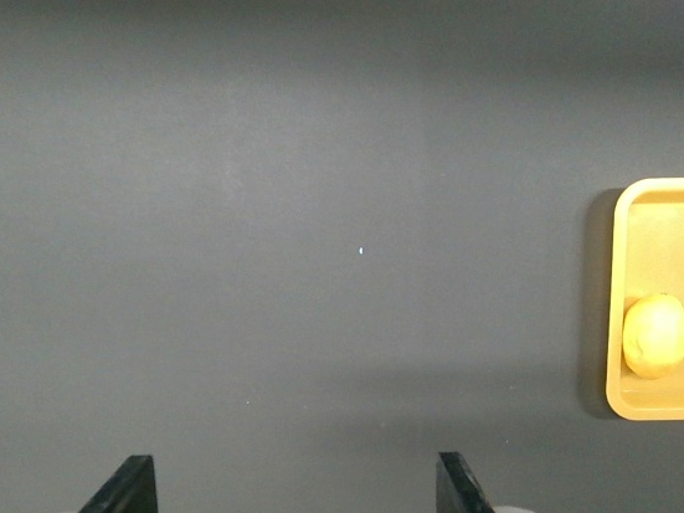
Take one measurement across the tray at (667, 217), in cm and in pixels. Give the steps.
Real span ≈ 26.4 cm
Edges: (663, 179), (663, 419)
Span in the image = 419 - 179 = 240 px
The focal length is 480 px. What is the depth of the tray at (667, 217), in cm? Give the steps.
Depth = focal length · real span / span in the image = 480 · 26.4 / 240 = 52.8 cm
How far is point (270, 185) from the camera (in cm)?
53.8
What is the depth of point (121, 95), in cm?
52.8
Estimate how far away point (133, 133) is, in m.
0.53
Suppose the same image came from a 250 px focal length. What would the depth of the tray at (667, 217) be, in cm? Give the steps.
Depth = focal length · real span / span in the image = 250 · 26.4 / 240 = 27.5 cm
